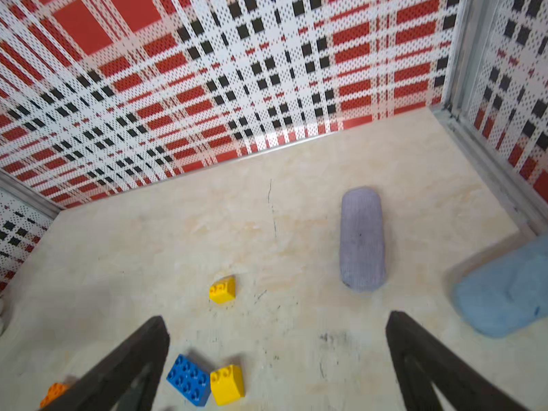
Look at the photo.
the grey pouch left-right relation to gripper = Right.
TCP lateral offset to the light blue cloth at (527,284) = Right: 27 cm.
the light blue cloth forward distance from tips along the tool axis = 12 cm.
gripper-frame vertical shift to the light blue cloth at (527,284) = Down: 10 cm.
